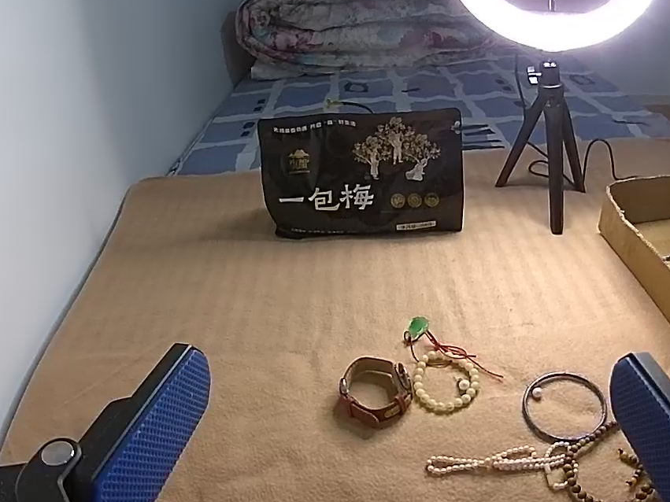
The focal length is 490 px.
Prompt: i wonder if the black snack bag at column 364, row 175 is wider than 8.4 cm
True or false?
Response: True

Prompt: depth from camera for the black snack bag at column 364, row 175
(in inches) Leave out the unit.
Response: 21.8

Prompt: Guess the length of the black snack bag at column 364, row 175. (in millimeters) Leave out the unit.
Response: 234

